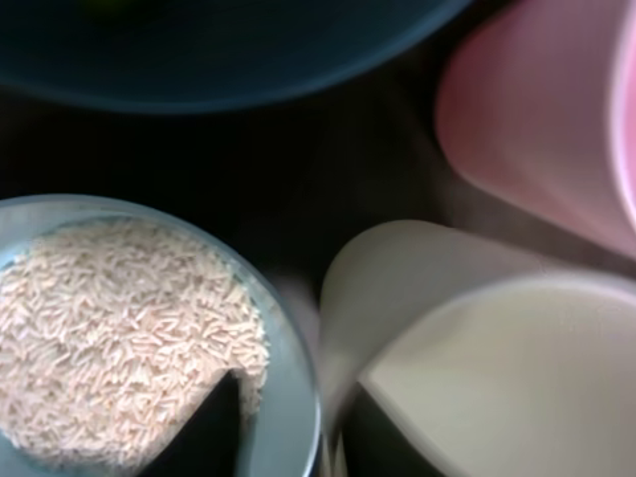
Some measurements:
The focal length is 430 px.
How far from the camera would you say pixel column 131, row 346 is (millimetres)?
135 millimetres

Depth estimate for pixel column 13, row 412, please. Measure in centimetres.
13.2 centimetres

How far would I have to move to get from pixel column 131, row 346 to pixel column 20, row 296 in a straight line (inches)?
1.4 inches

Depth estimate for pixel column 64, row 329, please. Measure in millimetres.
130 millimetres

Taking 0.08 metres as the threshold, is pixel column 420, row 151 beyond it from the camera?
Yes

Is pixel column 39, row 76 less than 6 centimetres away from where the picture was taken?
No

